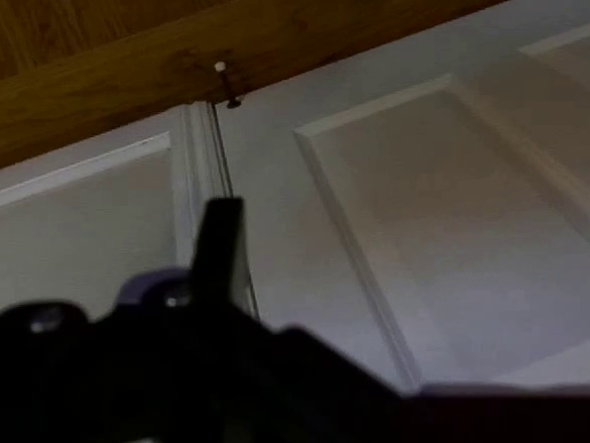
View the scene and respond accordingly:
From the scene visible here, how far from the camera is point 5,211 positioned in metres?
1.135

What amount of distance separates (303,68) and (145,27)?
10.71 inches

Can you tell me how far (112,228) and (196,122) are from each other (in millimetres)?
274

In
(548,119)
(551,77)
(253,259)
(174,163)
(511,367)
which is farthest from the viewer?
(174,163)

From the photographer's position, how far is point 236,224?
145 millimetres

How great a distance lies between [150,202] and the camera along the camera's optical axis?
100.9 centimetres

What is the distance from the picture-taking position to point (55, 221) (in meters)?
1.049

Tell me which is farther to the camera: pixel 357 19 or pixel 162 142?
pixel 357 19

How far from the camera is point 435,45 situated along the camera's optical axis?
1193 mm

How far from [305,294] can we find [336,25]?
640mm

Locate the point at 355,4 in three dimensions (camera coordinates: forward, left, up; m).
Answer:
(1.227, -0.102, 0.368)

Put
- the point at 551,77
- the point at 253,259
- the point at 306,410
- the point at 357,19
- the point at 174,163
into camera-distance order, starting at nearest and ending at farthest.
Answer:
1. the point at 306,410
2. the point at 253,259
3. the point at 551,77
4. the point at 174,163
5. the point at 357,19

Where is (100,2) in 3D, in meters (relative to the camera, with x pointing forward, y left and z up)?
(1.155, 0.308, 0.347)

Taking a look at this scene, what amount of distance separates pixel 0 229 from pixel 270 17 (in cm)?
53.7

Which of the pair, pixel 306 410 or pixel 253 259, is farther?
pixel 253 259

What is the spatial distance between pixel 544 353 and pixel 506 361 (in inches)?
1.16

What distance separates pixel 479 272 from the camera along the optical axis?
0.693 m

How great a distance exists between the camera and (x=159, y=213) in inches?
38.61

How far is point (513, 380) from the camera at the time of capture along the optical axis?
576mm

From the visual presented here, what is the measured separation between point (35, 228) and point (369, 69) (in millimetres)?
567

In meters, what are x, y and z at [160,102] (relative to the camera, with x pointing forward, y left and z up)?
(1.252, 0.228, 0.203)

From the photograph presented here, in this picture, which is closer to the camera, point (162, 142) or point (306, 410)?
point (306, 410)

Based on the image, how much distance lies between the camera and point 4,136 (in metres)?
1.234
